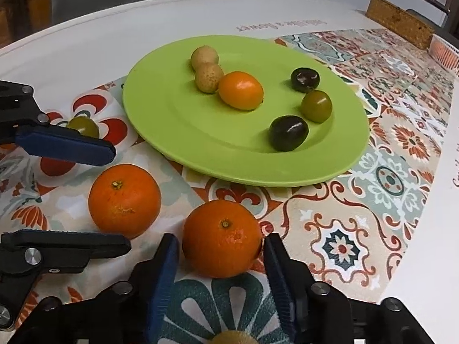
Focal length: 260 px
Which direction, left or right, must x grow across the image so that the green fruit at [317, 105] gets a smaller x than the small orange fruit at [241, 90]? Left.
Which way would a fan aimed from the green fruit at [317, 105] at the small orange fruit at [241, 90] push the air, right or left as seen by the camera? Left.
